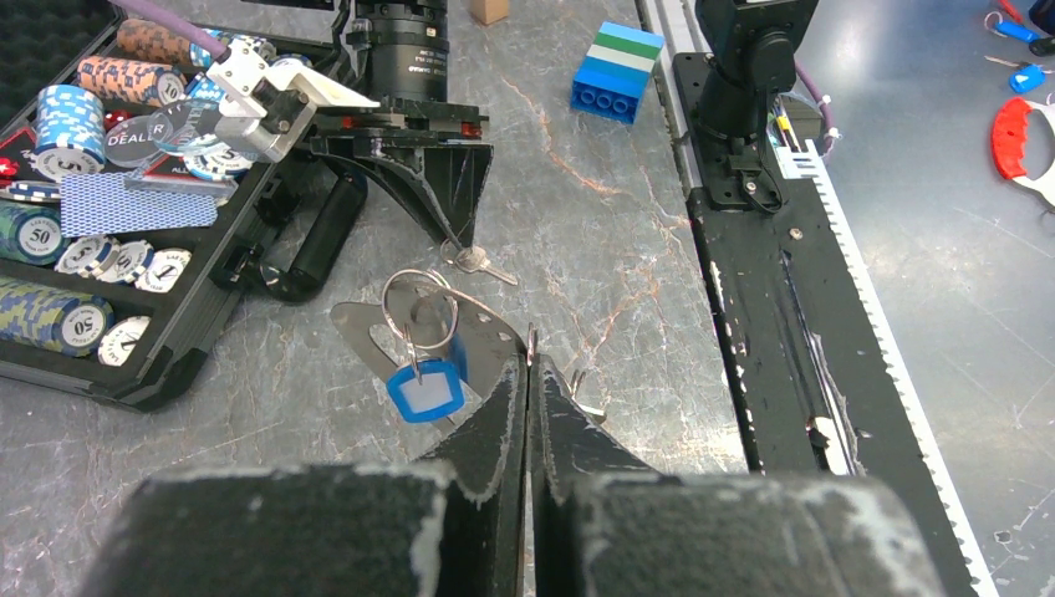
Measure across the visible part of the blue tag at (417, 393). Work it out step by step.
Actual size ~ 2.2 cm
Edges: (395, 401), (460, 379)
Apparent size = sqrt((460 - 395)**2 + (401 - 379)**2) = 69 px
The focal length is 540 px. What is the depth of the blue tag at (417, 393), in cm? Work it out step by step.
Distance from the camera = focal length * actual size / apparent size = 540 * 2.2 / 69 = 17.2 cm
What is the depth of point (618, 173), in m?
0.480
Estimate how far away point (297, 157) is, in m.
0.415
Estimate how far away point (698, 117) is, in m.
0.494
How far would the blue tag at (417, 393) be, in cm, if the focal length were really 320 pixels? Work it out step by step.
Distance from the camera = focal length * actual size / apparent size = 320 * 2.2 / 69 = 10.2 cm
